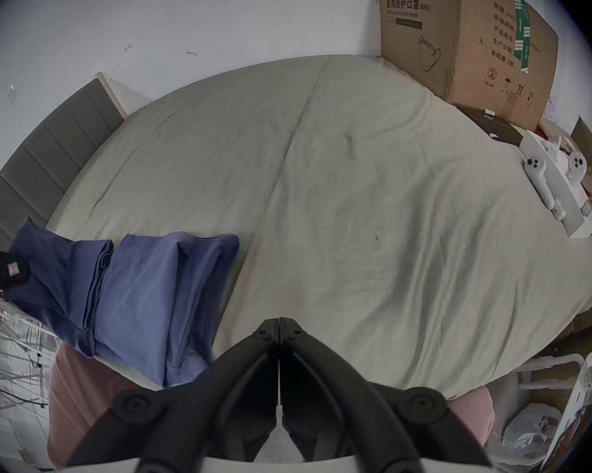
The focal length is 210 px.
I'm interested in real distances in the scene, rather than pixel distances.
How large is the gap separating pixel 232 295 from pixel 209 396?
159 millimetres

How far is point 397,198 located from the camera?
0.788ft

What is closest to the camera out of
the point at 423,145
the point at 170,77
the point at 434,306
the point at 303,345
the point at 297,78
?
the point at 303,345

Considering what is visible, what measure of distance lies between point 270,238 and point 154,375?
0.630ft

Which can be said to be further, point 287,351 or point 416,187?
point 416,187

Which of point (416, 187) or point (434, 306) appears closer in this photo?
point (434, 306)

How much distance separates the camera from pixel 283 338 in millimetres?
85

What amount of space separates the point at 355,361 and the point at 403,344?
0.159ft

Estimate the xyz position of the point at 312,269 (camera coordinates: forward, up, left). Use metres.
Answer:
(0.206, -0.033, -0.017)

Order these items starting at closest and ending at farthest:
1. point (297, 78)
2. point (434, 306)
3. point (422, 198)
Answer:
point (434, 306), point (422, 198), point (297, 78)

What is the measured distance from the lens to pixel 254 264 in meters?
0.215

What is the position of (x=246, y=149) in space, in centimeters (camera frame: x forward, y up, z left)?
(32.7, 15.1, 8.3)

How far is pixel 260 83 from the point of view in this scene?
1.750ft

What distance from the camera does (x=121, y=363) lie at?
16.0 centimetres

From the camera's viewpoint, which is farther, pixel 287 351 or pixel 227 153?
pixel 227 153

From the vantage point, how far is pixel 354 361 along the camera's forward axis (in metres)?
0.157

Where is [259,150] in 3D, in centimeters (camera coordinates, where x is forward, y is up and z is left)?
(32.1, 14.5, 5.9)

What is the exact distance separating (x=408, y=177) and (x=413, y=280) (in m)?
0.150

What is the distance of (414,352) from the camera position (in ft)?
0.500

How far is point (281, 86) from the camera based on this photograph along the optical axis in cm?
49.2

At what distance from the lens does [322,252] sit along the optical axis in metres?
0.214

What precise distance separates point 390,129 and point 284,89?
0.327 meters

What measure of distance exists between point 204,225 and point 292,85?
0.489 metres
